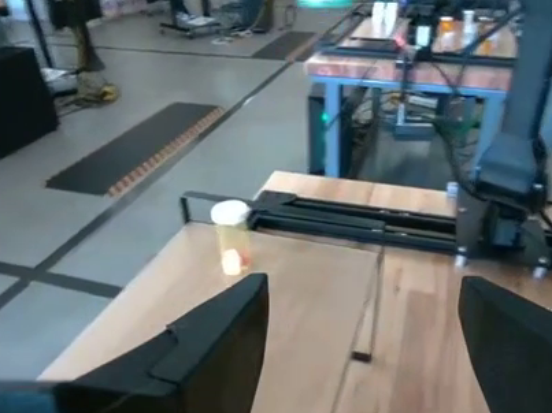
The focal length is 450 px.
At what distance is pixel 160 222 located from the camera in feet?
7.520

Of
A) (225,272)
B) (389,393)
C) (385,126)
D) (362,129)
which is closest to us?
(225,272)

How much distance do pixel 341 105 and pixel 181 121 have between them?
1993 mm

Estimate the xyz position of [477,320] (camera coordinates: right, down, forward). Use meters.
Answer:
(0.044, 0.025, 0.091)

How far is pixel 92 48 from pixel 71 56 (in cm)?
20.7

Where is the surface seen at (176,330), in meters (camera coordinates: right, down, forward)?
(-0.016, 0.021, 0.076)

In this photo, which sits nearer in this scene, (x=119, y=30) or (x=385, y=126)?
(x=385, y=126)

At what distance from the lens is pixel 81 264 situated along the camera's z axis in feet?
6.686

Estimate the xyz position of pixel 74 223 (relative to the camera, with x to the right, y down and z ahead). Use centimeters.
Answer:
(-98.5, 8.8, 233.4)

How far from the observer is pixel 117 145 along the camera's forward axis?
313.3cm

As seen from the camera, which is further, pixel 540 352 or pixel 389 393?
pixel 389 393

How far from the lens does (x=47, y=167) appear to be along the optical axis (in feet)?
9.574

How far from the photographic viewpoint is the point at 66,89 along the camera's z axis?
13.174 ft

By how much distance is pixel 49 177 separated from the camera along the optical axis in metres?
2.804

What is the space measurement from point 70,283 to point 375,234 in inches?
64.59

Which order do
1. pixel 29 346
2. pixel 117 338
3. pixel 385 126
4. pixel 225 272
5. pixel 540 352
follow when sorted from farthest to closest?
pixel 385 126
pixel 29 346
pixel 225 272
pixel 117 338
pixel 540 352

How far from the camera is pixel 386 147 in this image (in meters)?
2.535

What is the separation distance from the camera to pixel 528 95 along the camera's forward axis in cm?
51.2

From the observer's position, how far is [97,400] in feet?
0.134

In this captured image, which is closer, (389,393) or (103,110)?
(389,393)

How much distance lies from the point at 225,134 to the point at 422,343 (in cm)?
283.6

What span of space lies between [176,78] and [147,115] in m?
0.988

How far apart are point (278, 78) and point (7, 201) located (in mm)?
2558
